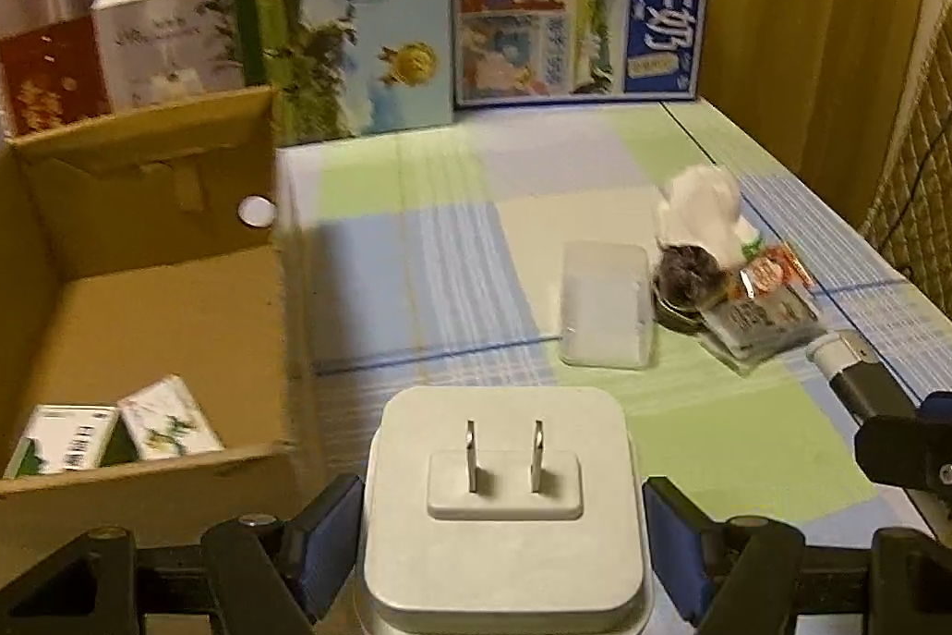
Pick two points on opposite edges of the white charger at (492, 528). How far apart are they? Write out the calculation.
Physical size ≈ 5.5 cm
Opposite edges: (363, 528), (644, 528)
Size in the image = 644 − 363 = 281 px
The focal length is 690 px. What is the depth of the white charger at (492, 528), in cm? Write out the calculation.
Depth = focal length × physical size / size in the image = 690 × 5.5 / 281 = 13.5 cm
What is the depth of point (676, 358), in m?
0.426
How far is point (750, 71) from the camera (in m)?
0.869
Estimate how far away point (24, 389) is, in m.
0.376
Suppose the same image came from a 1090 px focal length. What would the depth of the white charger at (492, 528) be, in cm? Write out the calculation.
Depth = focal length × physical size / size in the image = 1090 × 5.5 / 281 = 21.3 cm
